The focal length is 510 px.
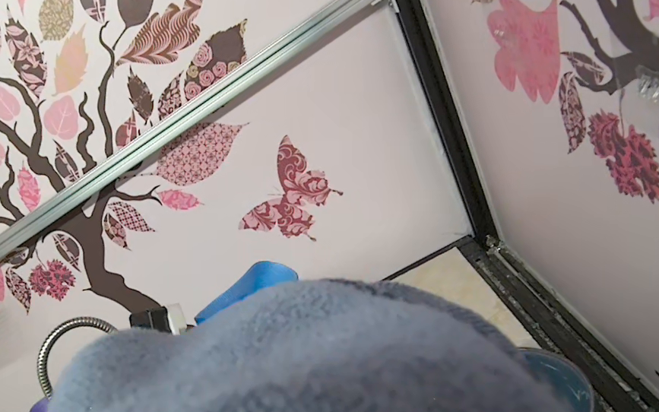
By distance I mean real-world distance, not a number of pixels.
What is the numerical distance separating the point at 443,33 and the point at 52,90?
0.590m

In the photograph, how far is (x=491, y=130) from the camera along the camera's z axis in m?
0.791

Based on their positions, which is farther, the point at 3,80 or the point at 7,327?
the point at 7,327

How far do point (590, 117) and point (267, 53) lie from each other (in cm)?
47.4

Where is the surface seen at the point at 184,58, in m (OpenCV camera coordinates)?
(-0.234, -0.213, 0.812)

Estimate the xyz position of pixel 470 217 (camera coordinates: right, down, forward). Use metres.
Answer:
(0.240, 0.026, 0.992)

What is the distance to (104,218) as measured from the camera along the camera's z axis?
87.2cm

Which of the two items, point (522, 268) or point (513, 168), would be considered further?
point (522, 268)

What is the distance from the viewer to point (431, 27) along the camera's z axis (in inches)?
33.09

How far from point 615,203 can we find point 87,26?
712mm

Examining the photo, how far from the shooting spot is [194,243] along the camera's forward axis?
0.928m

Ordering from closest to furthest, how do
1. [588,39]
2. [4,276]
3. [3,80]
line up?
[588,39] < [3,80] < [4,276]

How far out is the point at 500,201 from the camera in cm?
90.7

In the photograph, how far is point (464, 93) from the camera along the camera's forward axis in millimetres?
837

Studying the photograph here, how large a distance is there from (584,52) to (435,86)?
0.408 metres

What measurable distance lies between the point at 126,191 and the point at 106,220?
67 millimetres

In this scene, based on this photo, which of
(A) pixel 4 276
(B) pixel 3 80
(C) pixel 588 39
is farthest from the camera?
(A) pixel 4 276

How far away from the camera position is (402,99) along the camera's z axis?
0.929 m

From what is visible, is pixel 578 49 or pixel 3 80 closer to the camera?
pixel 578 49

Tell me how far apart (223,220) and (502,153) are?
458 mm

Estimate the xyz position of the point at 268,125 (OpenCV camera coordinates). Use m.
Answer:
(-0.111, -0.124, 0.888)

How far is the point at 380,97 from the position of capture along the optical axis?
918mm

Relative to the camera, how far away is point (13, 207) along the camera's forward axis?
2.699 feet
